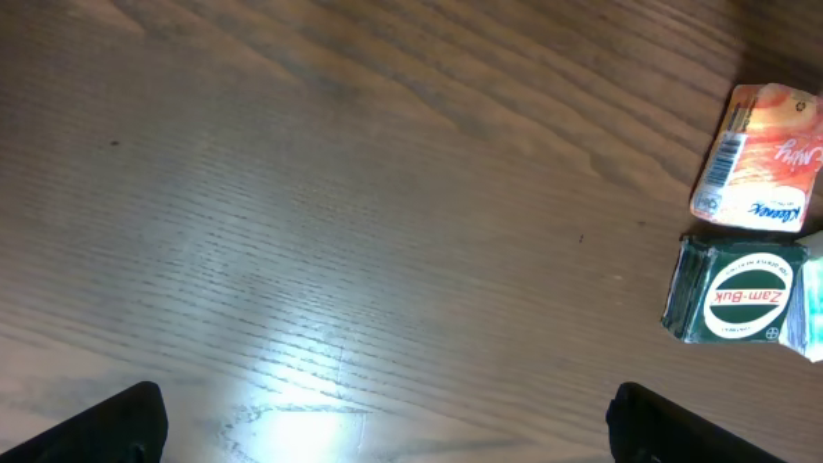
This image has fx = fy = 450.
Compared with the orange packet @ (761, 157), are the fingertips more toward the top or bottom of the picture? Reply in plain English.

The fingertips are closer to the bottom edge than the orange packet @ (761, 157).

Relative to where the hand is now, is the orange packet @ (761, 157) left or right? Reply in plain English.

The orange packet @ (761, 157) is positioned to the gripper's right.

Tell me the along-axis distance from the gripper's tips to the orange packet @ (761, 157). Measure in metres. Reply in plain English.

Along the tool axis, the orange packet @ (761, 157) sits beyond the tool tip by 0.163m.

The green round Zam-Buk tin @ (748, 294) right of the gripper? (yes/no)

Yes.

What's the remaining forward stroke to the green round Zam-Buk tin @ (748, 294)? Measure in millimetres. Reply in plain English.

The approach-axis offset between the TCP and the green round Zam-Buk tin @ (748, 294) is 155mm.

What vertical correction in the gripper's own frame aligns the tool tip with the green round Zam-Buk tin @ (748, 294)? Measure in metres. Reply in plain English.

In the gripper frame, the vertical correction needed to align with the green round Zam-Buk tin @ (748, 294) is 0.067m down.

